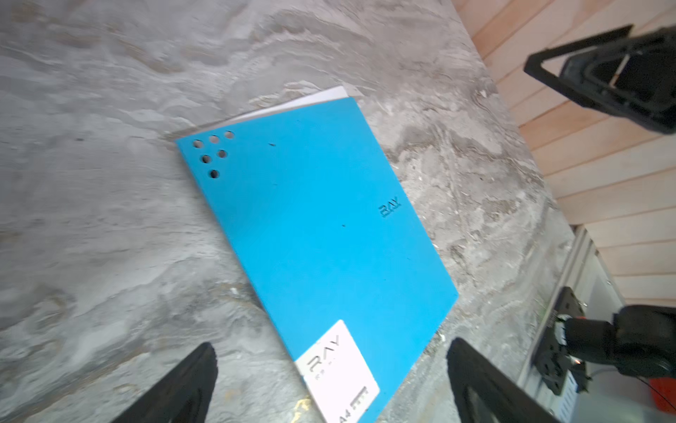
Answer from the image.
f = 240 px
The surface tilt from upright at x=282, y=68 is 90°.
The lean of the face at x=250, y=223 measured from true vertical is 85°.
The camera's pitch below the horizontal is 58°.
